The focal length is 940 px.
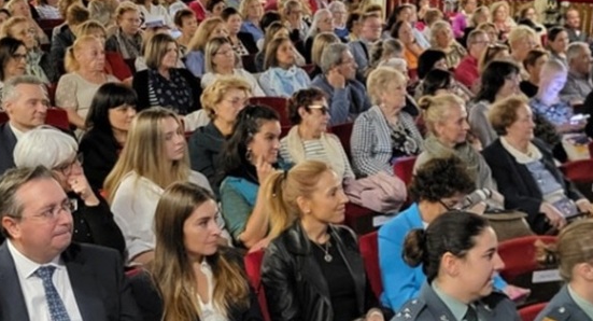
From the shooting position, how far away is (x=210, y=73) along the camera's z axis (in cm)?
635

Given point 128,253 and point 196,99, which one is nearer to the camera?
point 128,253

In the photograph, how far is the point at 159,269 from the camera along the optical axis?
2883 mm

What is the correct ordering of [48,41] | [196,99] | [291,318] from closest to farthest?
1. [291,318]
2. [196,99]
3. [48,41]

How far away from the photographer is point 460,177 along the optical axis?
353 cm

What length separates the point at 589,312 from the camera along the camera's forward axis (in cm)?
273

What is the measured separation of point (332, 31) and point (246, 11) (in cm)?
129

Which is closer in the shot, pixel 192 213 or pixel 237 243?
pixel 192 213

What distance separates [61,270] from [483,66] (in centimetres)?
487

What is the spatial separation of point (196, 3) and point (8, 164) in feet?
23.2

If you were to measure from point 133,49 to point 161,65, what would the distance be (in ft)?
6.19

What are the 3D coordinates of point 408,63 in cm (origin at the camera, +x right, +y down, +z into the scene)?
(100, -87, 843)

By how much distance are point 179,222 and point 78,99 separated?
3.24 m

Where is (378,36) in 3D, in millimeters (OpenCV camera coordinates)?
(746, -1132, 8576)

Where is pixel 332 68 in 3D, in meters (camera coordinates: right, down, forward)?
(0.24, -0.62, 6.37)

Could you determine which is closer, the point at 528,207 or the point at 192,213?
the point at 192,213

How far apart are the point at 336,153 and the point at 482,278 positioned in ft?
7.85

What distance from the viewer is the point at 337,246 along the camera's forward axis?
3317 mm

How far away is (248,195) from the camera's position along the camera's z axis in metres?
4.18

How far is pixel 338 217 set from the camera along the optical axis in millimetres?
3269

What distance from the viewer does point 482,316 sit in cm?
260

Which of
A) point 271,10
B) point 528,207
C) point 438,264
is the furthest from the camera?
point 271,10

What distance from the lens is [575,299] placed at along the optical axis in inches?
108
